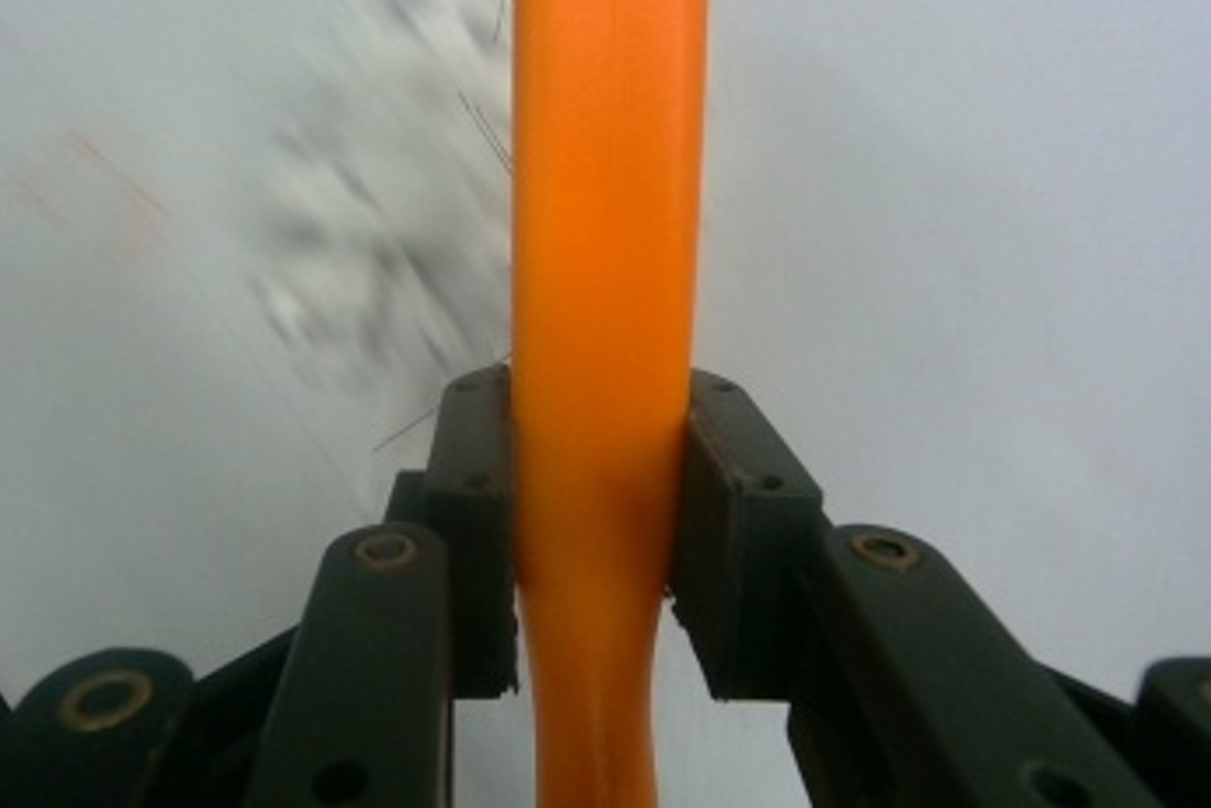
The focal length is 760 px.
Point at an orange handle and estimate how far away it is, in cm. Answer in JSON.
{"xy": [610, 26], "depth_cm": 8.0}
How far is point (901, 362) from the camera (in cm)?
21.4
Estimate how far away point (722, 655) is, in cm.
7.8
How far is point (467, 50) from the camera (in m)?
0.237
